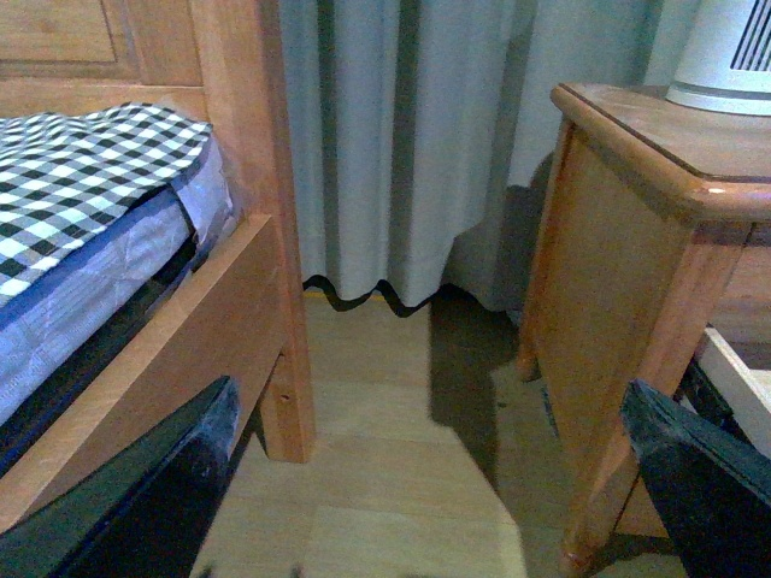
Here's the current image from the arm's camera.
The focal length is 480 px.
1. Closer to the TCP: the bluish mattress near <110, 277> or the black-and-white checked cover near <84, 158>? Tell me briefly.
Looks like the bluish mattress.
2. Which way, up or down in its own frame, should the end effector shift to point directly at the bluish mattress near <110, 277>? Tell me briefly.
The gripper should go down.
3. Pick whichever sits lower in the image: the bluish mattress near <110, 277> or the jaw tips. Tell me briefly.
The jaw tips are lower in the image.
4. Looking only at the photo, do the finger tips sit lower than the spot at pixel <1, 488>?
No.
